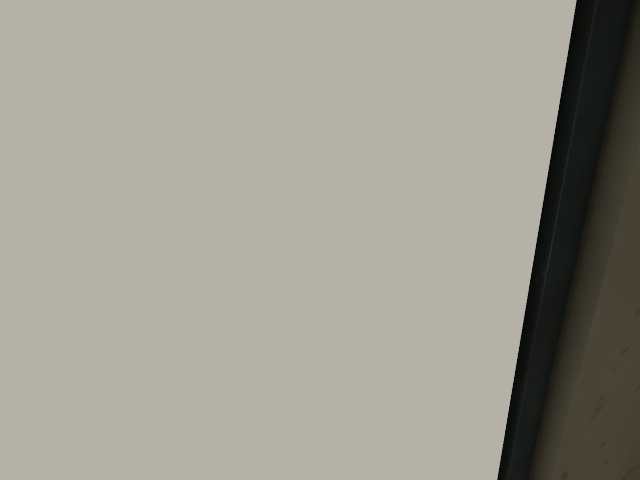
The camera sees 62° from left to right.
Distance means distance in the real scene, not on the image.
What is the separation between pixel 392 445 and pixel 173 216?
14.14 inches

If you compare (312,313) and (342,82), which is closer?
(342,82)

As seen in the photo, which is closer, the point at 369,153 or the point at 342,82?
the point at 342,82

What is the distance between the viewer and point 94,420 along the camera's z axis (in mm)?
353

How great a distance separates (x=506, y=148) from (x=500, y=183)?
30 millimetres

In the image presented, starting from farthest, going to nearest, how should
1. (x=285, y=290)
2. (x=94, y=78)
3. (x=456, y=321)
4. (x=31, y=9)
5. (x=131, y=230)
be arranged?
(x=456, y=321), (x=285, y=290), (x=131, y=230), (x=94, y=78), (x=31, y=9)

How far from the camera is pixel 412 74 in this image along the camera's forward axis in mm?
344

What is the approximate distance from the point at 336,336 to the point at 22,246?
0.236 meters

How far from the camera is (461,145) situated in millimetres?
393

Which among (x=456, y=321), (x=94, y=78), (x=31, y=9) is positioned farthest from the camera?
(x=456, y=321)

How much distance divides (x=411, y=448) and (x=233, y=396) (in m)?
0.250

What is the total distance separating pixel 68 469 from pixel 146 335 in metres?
0.114

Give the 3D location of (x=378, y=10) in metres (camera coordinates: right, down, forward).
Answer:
(0.034, -0.134, 0.312)

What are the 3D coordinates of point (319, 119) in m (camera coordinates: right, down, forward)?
(0.000, -0.074, 0.327)

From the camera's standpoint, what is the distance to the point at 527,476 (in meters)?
0.707

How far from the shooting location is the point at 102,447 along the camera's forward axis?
36.7cm

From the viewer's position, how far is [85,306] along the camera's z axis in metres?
0.312

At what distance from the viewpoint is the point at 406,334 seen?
0.468m

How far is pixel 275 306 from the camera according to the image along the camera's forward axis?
0.381 meters

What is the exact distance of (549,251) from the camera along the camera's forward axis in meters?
0.485

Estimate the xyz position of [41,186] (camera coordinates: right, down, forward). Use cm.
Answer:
(-14.1, -2.7, 27.0)

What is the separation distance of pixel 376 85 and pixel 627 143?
0.229 metres
